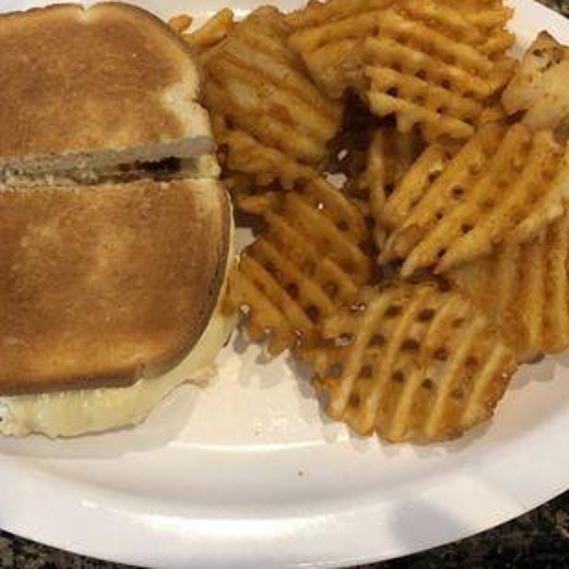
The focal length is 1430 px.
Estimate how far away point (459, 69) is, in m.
0.533
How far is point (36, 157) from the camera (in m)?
0.543
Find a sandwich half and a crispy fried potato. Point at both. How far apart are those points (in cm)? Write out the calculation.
Sandwich half: at (87, 298), depth ≈ 51.3 cm
Crispy fried potato: at (411, 364), depth ≈ 51.0 cm
Gap in the image plane ≈ 11.8 cm
Depth gap = 51.3 - 51.0 = 0.3 cm
Total distance = √(gap in the image plane² + depth gap²) = √(11.8² + 0.3²) = 11.8 cm
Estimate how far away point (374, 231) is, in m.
0.547
